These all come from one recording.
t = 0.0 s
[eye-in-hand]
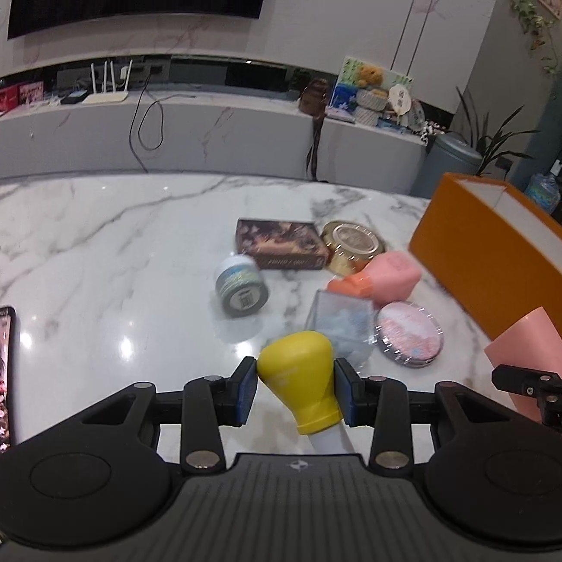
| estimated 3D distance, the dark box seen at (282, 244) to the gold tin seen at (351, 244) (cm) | 7.5 |
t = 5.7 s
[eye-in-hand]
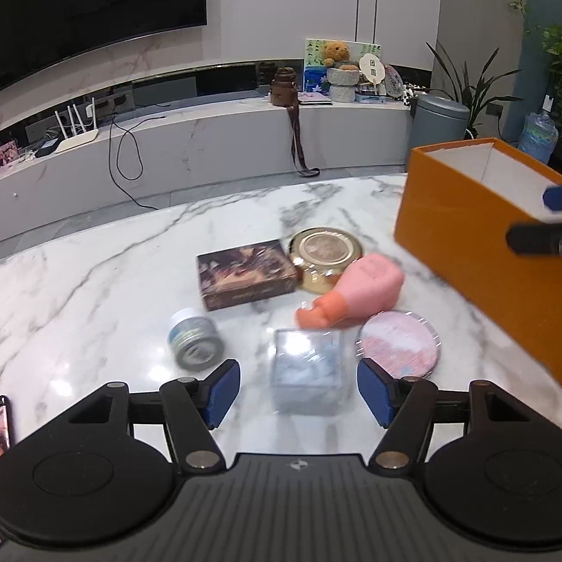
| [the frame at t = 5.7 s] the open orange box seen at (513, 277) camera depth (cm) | 24.5 |
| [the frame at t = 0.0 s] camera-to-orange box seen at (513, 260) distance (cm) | 28.0 |
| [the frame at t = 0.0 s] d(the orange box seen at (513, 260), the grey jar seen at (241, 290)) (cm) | 27.1 |
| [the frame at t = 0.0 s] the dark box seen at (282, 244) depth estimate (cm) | 31.5 |
